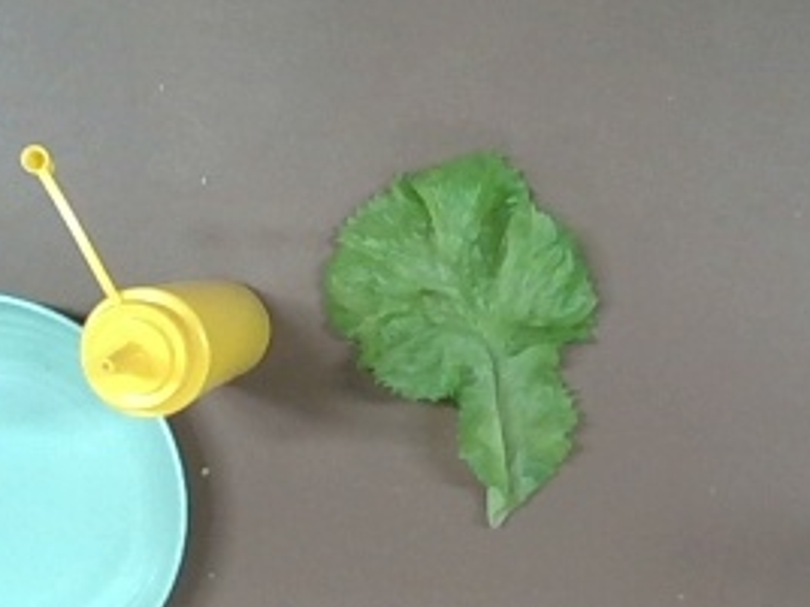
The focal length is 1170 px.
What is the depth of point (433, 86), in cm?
53.9
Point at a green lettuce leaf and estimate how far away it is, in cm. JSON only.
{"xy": [457, 285], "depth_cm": 54.2}
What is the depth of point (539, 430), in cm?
55.5
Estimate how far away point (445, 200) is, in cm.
53.7
